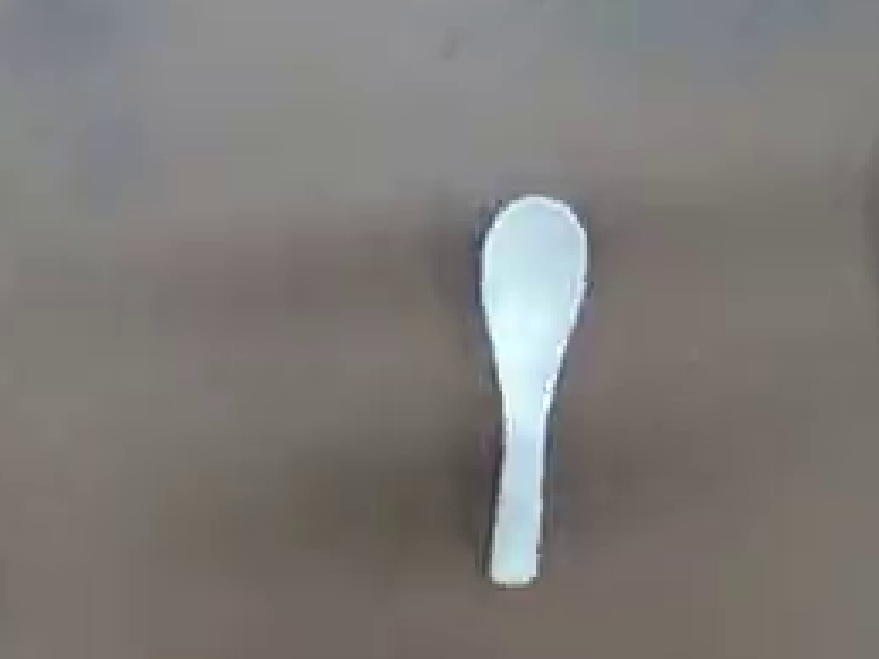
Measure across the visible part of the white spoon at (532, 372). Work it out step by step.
Real span ~ 14.0 cm
Endpoints: (532, 198), (532, 582)
Span in the image = 582 - 198 = 384 px
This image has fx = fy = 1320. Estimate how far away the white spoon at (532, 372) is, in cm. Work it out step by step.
Depth = focal length * real span / span in the image = 1320 * 14.0 / 384 = 48.1 cm
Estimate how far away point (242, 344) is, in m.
0.466
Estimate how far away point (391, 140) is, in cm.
44.8
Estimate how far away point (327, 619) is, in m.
0.494
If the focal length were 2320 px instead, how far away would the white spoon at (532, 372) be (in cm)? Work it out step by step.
Depth = focal length * real span / span in the image = 2320 * 14.0 / 384 = 84.6 cm
